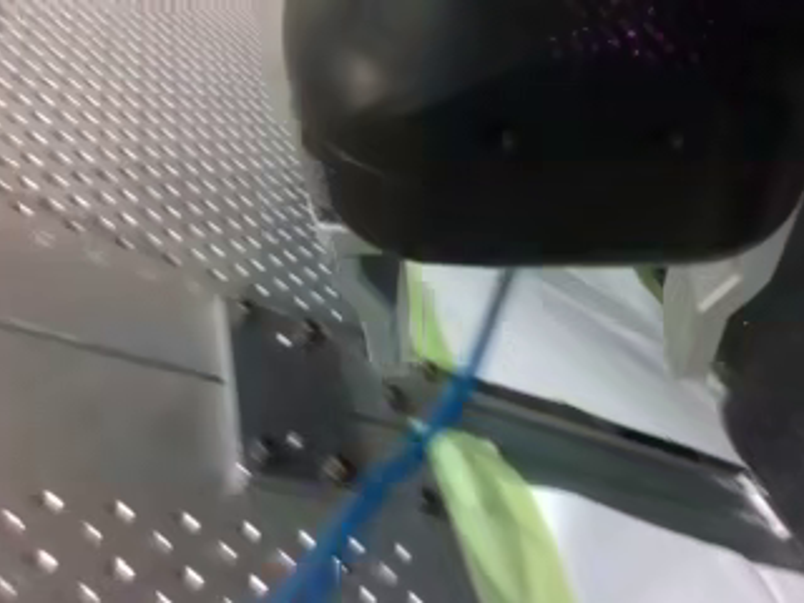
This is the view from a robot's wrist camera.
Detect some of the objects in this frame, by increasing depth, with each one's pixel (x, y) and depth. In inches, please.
1. blue cable: [315, 576], 9.9 in
2. green strip: [508, 551], 12.6 in
3. green strip: [428, 342], 16.6 in
4. white paper sheet: [591, 340], 23.2 in

